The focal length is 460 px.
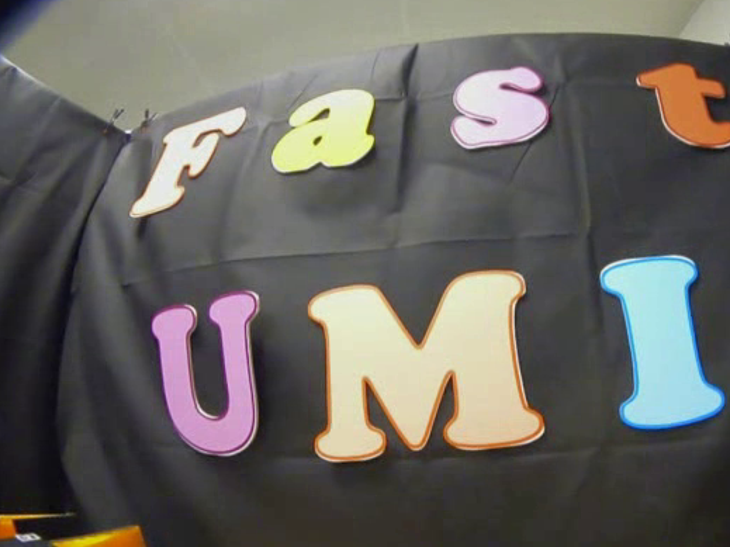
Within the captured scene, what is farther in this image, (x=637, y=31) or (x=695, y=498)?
(x=637, y=31)

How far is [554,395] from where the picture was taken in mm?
586

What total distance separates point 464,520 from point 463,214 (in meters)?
0.566

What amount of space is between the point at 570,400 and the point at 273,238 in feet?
2.034

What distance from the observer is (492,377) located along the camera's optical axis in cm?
62.1

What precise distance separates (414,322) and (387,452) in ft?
0.755

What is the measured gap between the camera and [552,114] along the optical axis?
31.53 inches

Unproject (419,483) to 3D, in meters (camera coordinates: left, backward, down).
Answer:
(-0.064, -0.610, 0.352)

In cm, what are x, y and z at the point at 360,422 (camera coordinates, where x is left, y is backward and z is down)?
(1.6, -66.5, 25.4)

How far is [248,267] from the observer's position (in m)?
0.846

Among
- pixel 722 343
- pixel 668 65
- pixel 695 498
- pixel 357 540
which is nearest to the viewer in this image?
pixel 695 498

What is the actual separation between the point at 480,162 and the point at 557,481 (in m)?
0.639

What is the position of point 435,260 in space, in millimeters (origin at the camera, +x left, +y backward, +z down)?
(-114, -731, -23)

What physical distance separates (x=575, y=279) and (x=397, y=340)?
302 mm

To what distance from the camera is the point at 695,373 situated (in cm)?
51.1

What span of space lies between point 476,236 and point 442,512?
502mm

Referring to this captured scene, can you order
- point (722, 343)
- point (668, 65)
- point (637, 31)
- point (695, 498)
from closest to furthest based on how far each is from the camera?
point (695, 498)
point (722, 343)
point (668, 65)
point (637, 31)

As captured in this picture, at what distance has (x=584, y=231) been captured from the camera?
67.5cm

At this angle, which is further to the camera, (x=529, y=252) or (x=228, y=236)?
(x=228, y=236)

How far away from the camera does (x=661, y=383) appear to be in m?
0.526

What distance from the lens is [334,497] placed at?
652mm

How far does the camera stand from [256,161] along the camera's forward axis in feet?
3.193

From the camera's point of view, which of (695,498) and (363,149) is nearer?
(695,498)
